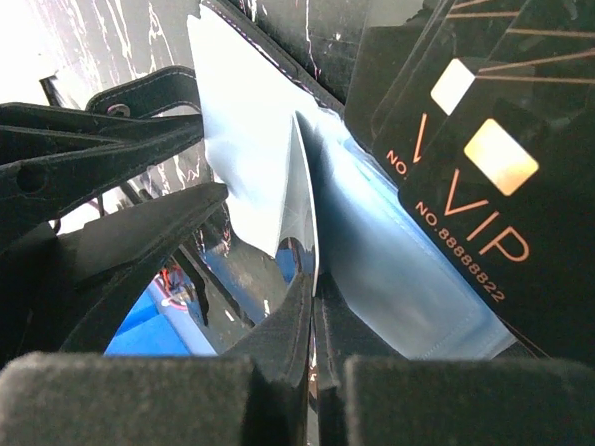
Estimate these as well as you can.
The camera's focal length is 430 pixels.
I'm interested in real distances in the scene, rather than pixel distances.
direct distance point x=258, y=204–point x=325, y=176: 5.1 cm
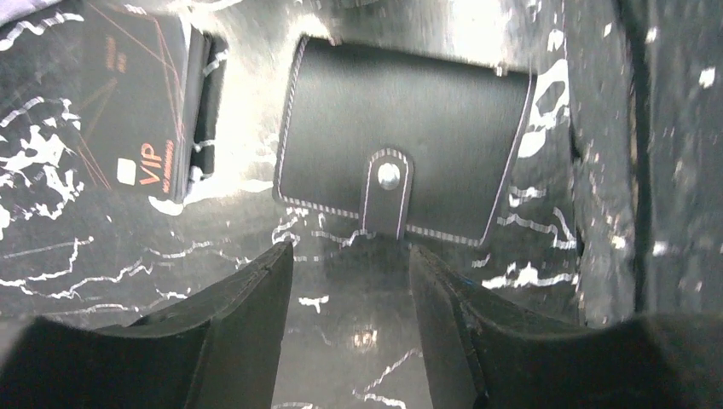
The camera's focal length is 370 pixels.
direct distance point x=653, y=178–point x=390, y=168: 12.4 cm
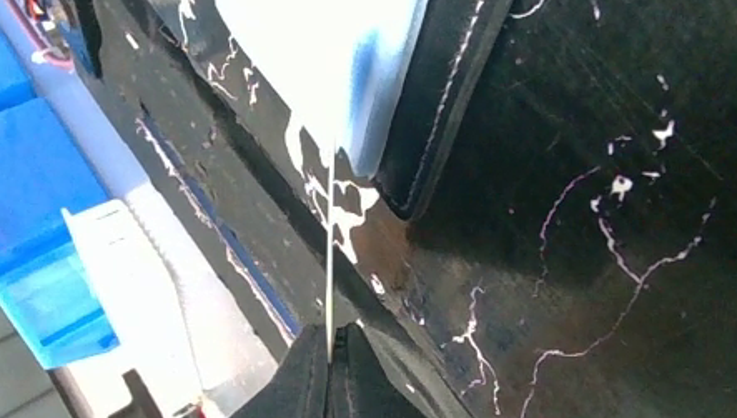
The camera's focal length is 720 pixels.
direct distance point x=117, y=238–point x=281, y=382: 44.1 cm
